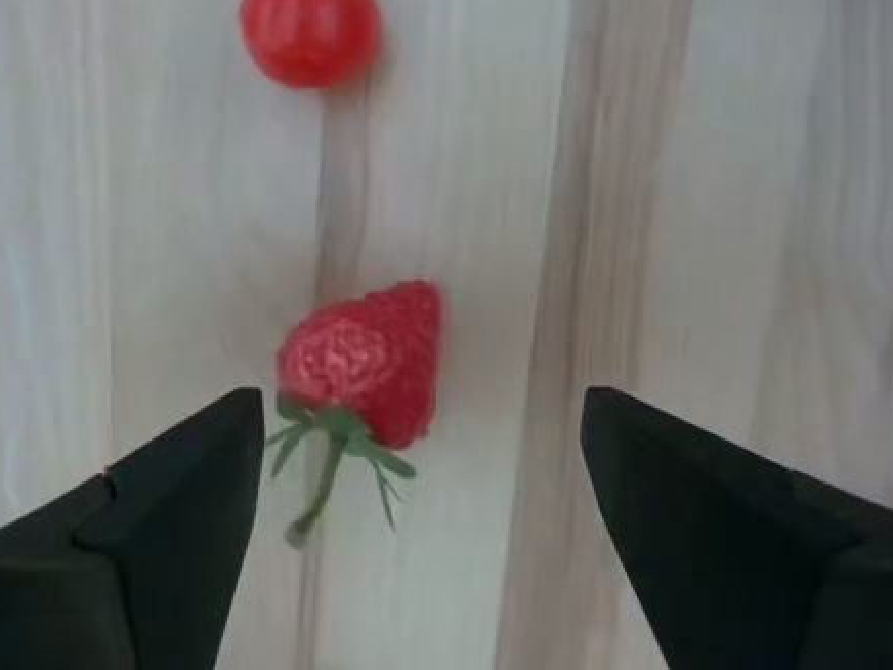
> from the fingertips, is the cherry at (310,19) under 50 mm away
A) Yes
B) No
B
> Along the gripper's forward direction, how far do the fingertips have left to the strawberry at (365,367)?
0.010 m
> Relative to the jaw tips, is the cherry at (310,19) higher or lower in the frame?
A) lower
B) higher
B
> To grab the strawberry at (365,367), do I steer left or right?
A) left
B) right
A
